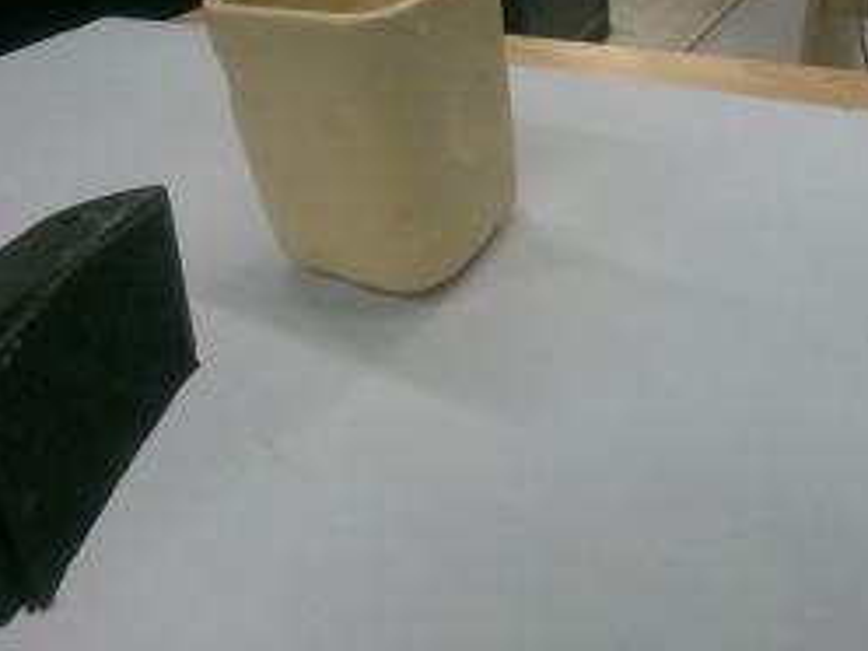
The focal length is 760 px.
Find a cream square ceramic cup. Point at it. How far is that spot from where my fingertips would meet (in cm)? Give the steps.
Where the fingertips would meet: at (570, 274), depth ≈ 11.2 cm
Cream square ceramic cup: at (358, 47), depth ≈ 23.0 cm
Ahead = object depth − fingertip depth = 23.0 − 11.2 = 11.8 cm
Right of the fingertips ≈ -5.5 cm
Down from the fingertips ≈ -6.2 cm
Distance = √(ahead² + right² + down²) = √(11.8² + (-5.5)² + (-6.2)²) = 14.4 cm
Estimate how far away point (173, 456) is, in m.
0.24
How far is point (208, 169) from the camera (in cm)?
40.1
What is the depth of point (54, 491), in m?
0.07
